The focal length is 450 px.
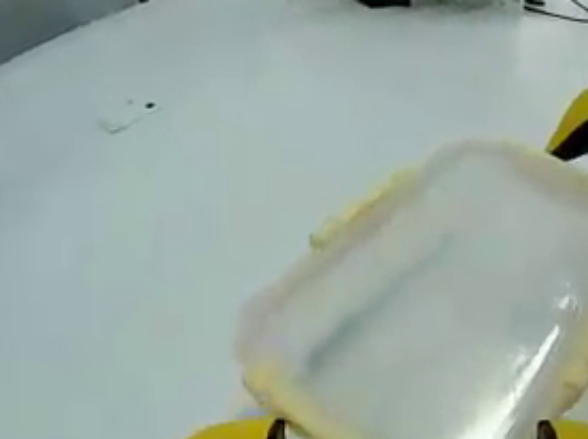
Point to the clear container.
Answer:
(440,317)

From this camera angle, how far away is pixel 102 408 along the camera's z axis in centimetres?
21.0

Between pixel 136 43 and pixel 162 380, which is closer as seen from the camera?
pixel 162 380

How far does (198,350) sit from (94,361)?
6.6 centimetres

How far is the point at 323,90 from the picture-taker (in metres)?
0.445

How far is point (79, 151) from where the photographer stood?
1.356 ft

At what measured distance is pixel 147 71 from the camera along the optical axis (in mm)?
553

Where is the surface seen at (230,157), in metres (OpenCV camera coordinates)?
(-0.053, -0.049, 0.366)

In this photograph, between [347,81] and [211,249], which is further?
[347,81]

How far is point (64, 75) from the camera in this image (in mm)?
607

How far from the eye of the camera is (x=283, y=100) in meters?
0.435

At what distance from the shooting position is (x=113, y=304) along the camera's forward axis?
263 mm

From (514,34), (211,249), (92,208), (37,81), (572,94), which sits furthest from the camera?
(37,81)

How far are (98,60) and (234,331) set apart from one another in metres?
0.571

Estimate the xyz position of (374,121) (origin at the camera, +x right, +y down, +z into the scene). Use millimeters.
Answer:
(69, -86, 388)

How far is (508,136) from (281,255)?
22.5 cm

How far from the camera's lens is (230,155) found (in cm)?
36.8

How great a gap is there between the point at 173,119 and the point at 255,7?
416 millimetres
